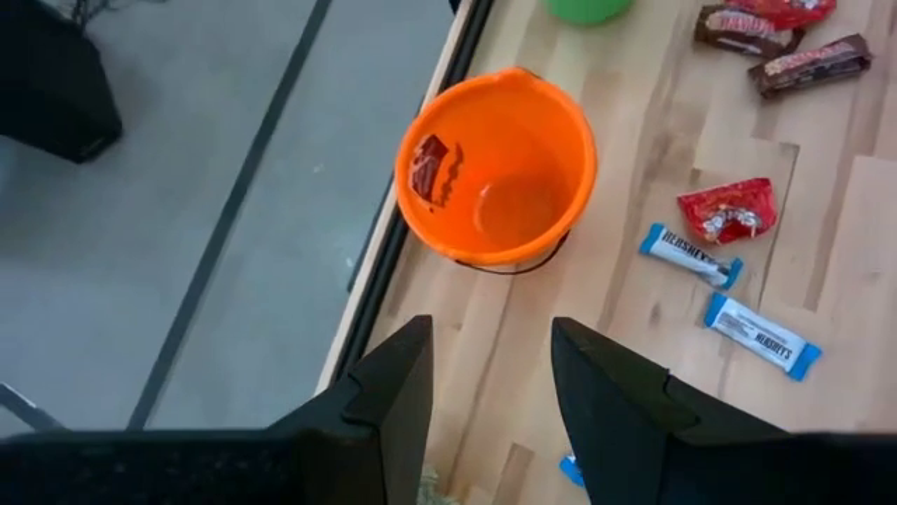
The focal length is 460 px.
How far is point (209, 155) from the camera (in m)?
1.76
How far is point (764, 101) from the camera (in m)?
0.45
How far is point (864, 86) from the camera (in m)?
0.43
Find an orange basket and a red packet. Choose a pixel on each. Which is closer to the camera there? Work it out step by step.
Orange basket: at (496, 162), depth ≈ 48.2 cm
Red packet: at (730, 212), depth ≈ 42.2 cm
Comparison: 42.2 < 48.2
Answer: red packet
